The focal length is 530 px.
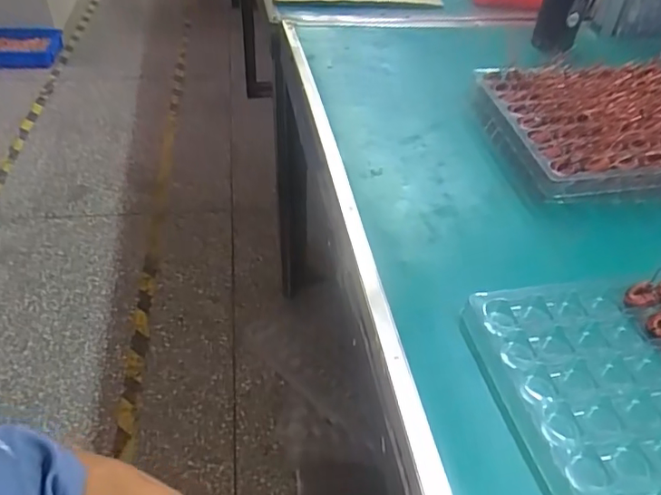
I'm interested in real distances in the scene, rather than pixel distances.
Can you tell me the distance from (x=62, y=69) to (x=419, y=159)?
1.900m

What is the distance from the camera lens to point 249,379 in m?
1.278

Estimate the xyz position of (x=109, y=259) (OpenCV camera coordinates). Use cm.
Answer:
(-60.6, 3.6, 147.6)

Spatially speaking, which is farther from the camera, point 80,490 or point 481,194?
point 481,194

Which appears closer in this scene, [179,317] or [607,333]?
[607,333]

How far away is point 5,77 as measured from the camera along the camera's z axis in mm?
2095

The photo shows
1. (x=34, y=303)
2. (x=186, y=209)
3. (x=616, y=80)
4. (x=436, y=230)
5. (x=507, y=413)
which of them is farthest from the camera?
(x=186, y=209)

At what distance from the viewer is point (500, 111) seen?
714 mm

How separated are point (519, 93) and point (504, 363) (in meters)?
0.447

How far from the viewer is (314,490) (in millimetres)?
1000

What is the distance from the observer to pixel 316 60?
34.98 inches

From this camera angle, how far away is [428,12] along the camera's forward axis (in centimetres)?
111.4

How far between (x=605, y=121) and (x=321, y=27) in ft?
1.787

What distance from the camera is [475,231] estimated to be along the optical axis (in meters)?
0.556

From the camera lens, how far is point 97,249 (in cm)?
148.9

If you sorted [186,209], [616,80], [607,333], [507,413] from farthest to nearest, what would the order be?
[186,209] → [616,80] → [607,333] → [507,413]

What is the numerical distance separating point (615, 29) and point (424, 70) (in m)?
0.519

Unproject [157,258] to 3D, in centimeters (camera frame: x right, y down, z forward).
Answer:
(-49.5, 3.5, 153.9)

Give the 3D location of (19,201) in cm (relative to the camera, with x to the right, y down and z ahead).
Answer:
(-92.4, -13.3, 161.2)

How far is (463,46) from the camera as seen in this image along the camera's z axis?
3.222ft

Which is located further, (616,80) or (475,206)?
(616,80)

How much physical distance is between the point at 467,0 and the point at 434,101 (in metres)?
0.610

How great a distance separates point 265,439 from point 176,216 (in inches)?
34.55
